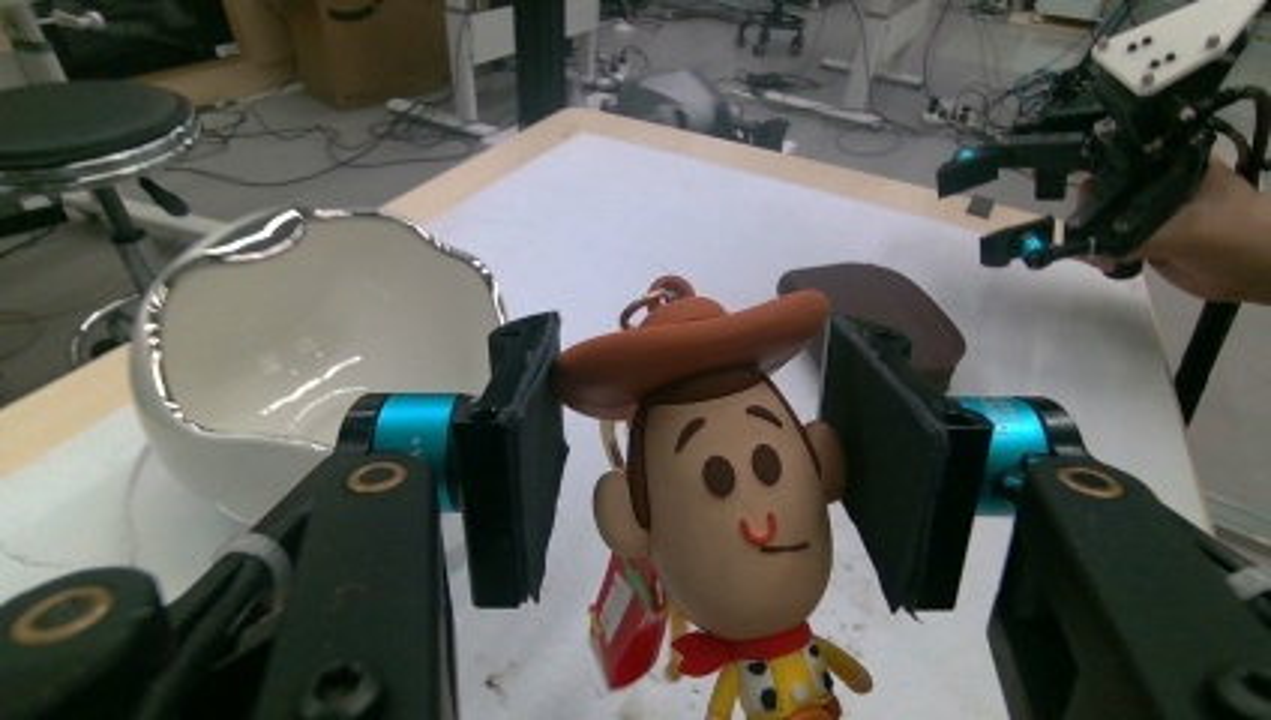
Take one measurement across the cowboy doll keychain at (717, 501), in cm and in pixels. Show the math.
Real span ≈ 3.6 cm
Opposite edges: (598, 515), (839, 487)
Span in the image = √((839 - 598)² + (515 - 487)²) = 243 px
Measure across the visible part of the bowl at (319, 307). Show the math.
Real span ≈ 13.3 cm
Opposite edges: (144, 428), (457, 250)
Span in the image = √((457 - 144)² + (428 - 250)²) = 360 px
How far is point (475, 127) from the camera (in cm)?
220.8
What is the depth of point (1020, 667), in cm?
7.0
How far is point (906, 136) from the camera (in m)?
2.483
